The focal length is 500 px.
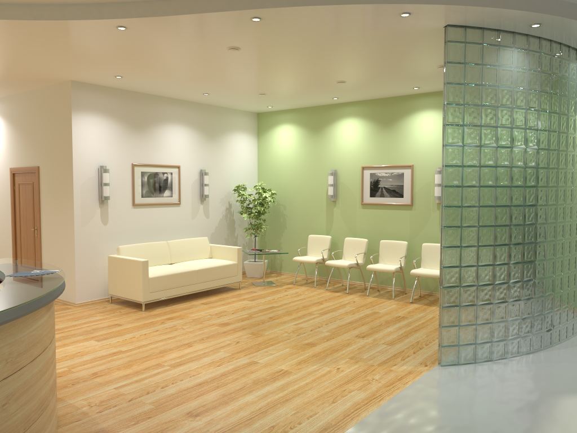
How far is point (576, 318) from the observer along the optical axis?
603 cm

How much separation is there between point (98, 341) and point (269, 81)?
4245 mm

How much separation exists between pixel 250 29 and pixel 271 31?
0.22m

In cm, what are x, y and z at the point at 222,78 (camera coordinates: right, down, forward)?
(-95, -198, 719)

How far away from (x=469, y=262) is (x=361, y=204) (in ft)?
13.6

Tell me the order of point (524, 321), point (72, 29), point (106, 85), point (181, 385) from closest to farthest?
point (181, 385) < point (72, 29) < point (524, 321) < point (106, 85)

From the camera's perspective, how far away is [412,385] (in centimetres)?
453

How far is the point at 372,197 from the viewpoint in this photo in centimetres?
894

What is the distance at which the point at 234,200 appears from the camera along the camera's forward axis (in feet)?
33.1

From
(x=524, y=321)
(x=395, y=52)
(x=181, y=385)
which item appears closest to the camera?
(x=181, y=385)

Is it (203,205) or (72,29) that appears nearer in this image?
(72,29)

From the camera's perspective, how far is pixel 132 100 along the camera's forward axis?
814 centimetres

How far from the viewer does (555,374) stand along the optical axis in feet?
15.8

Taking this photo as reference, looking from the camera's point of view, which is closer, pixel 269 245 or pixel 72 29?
pixel 72 29

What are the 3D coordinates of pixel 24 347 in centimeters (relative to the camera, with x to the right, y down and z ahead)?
(-156, 78, 296)

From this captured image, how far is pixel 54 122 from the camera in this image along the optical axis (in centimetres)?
765

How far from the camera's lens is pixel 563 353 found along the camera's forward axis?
17.7ft

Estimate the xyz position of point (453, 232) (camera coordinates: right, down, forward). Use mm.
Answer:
(1633, 154, 4950)

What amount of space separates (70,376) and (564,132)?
576 centimetres

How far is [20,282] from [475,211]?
4061mm

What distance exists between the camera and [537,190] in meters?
5.31

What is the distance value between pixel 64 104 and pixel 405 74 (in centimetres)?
500

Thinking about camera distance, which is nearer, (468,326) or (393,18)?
(393,18)
